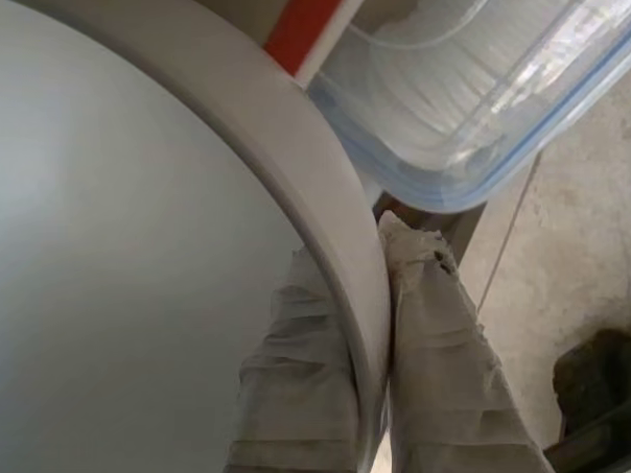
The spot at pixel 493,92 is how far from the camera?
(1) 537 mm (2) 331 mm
(2)

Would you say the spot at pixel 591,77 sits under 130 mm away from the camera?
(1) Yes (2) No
(2)

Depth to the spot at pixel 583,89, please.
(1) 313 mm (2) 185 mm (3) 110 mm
(1)

